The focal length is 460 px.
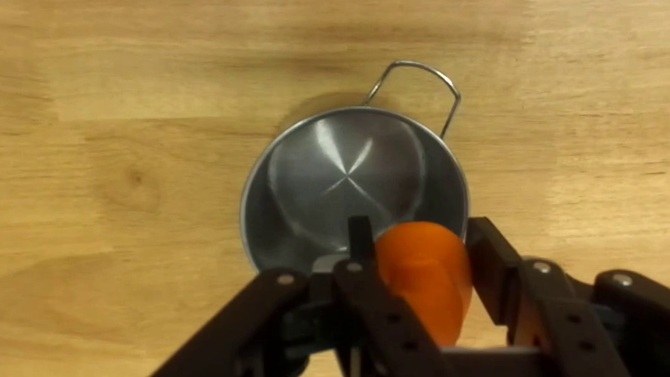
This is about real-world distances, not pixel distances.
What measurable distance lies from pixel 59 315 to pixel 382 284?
250 millimetres

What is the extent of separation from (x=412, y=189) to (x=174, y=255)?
5.60 inches

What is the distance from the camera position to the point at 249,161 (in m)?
0.25

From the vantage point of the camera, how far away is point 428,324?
13.6 centimetres

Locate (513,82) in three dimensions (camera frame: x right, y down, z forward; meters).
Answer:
(0.092, -0.055, 0.238)

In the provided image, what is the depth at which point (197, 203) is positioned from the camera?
0.843 feet

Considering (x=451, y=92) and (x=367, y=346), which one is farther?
(x=451, y=92)

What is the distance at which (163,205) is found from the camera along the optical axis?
0.843 feet

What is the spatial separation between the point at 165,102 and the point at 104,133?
37 mm

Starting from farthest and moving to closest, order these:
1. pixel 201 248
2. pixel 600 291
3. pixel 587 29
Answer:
1. pixel 201 248
2. pixel 587 29
3. pixel 600 291

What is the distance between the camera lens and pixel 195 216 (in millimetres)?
260

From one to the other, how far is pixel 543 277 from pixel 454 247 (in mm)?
39

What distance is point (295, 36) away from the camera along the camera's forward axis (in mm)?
228

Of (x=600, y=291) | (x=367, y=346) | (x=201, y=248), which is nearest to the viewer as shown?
(x=367, y=346)

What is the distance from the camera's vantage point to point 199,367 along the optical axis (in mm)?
87

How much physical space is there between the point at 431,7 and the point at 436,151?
70 mm

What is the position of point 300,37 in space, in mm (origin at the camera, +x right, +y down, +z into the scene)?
(-17, -75, 229)

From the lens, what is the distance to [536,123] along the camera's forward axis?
246 mm

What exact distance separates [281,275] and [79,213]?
19.0 centimetres

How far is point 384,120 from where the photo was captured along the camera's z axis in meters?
0.24

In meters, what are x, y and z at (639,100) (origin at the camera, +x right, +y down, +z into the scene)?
(0.161, -0.046, 0.243)

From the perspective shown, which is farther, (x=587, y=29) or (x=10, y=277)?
(x=10, y=277)

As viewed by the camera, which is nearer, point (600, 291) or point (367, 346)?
point (367, 346)
